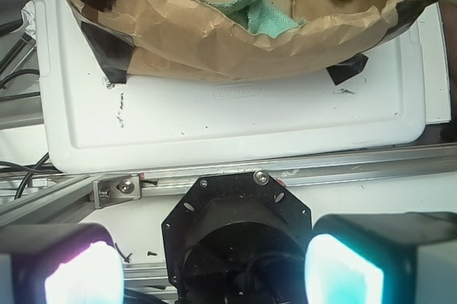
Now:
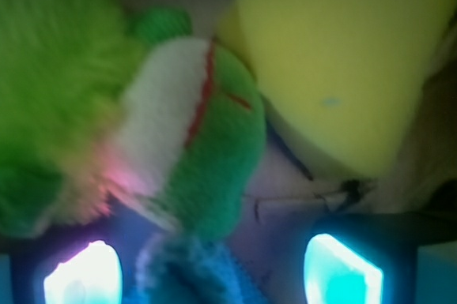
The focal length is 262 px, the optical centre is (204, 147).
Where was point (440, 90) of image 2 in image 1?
out of view
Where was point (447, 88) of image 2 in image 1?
out of view
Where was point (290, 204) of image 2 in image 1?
out of view
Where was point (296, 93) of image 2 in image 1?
out of view
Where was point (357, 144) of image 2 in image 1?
out of view
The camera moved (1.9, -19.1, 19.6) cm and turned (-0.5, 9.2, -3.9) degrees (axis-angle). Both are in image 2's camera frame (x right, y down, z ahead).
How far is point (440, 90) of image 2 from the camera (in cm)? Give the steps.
Match in image 1: out of view, so can't triangulate
Estimated depth: about 7.4 cm
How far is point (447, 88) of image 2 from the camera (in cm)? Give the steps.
Match in image 1: out of view, so can't triangulate
Estimated depth: about 7.4 cm
